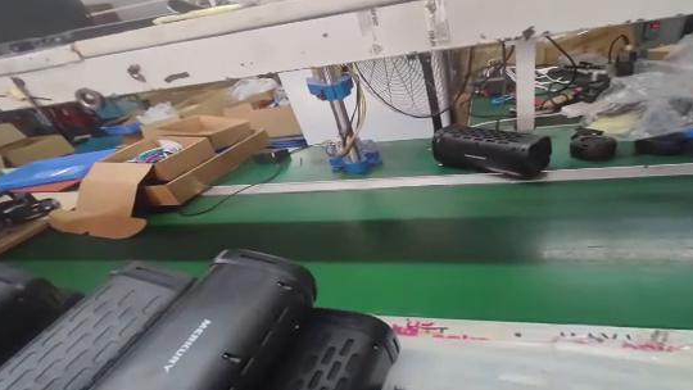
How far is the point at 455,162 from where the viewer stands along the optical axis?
2.744ft

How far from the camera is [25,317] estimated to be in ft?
1.646

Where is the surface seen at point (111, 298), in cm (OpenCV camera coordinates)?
(-21.4, 12.6, 39.1)

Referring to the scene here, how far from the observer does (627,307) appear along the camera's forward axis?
0.994 m

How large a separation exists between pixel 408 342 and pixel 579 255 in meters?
0.304

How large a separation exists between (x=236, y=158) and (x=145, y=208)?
11.16 inches

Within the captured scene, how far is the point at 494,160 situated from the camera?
2.545 ft

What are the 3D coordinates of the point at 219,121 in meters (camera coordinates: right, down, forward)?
(-0.394, -0.307, 1.316)

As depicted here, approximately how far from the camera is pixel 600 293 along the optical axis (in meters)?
1.033

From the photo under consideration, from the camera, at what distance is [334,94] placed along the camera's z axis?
0.820 metres

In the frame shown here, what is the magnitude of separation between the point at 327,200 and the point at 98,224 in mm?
531

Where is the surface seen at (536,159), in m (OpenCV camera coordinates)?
(0.366, -0.089, 0.744)

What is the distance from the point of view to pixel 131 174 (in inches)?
38.92

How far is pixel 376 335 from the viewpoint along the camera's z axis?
0.396 meters

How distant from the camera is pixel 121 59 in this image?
342 mm

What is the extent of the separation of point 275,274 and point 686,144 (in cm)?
85.6
